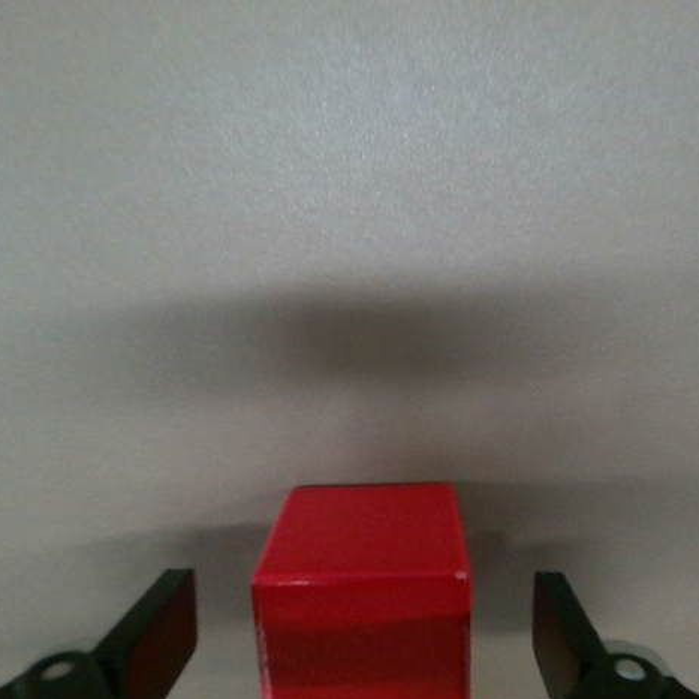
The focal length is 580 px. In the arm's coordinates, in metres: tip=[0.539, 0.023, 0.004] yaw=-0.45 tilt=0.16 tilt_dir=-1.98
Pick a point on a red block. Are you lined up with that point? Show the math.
Red block: pixel (362, 577)
Going straight down, the gripper lands at: (366, 585)
Offset right in the picture ≈ 0.002 m
Offset up in the picture ≈ 0.024 m
Picture right, in the arm's axes = (cos(yaw), sin(yaw)) = (cos(-0.45), sin(-0.45)) = (0.900, -0.435)
Picture up, in the arm's axes = (-sin(yaw), cos(yaw)) = (0.435, 0.900)
Move = offset right * picture right + offset up * picture up = 0.002 * (0.900, -0.435) + 0.024 * (0.435, 0.900) = (0.012, 0.021) m
New position = tip + move = (0.539, 0.023) + (0.012, 0.021) = (0.551, 0.044) m
Distance to move = sqrt(0.012^2 + 0.021^2) = 0.024 m
Lined up (within 0.02 m)? 0.024 >= 0.02, so no
